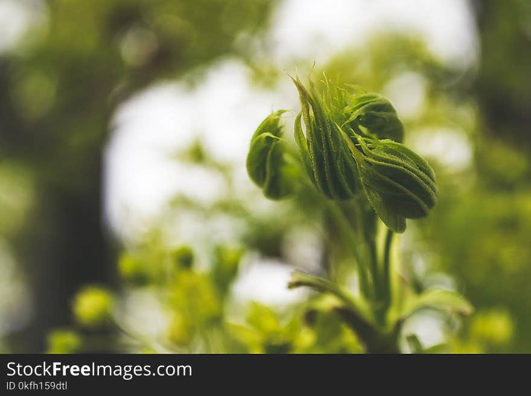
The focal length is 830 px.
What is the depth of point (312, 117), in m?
0.209
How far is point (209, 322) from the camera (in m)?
0.315
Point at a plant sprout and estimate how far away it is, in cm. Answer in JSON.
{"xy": [355, 201], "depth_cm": 24.5}
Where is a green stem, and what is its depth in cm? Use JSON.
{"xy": [352, 245], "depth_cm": 25.4}
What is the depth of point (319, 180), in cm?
21.5
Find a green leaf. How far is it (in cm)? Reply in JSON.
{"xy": [438, 302], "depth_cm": 26.0}
